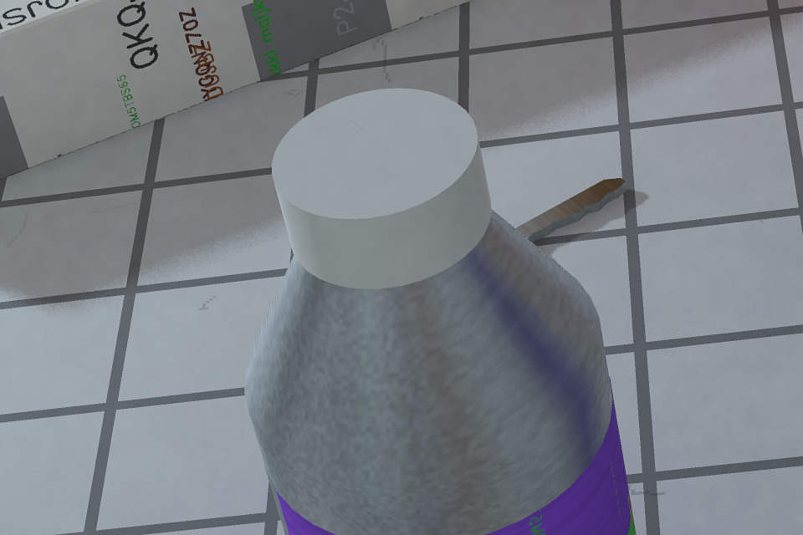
Going straight from the bottle at column 425, row 343 to the point at column 730, row 316 covers 167 millimeters.
The 3D distance between the point at column 509, row 313 and the point at column 216, row 27 comes to 245 millimeters.
The straight-line distance between the point at column 283, row 115 and the point at column 488, row 242 is 236 millimeters.
Looking at the point at column 509, row 313 and the point at column 283, row 115, the one further back is the point at column 283, row 115.
For the point at column 309, row 445 versus the point at column 730, row 316, closer to the camera is the point at column 309, row 445.
Measured in 3D, the distance from the point at column 309, row 445 to the point at column 327, row 365 is 13 millimeters.
The bottle at column 425, row 343 is at a depth of 348 millimeters.
The distance from the camera to the point at column 488, row 242 is 353 millimeters.
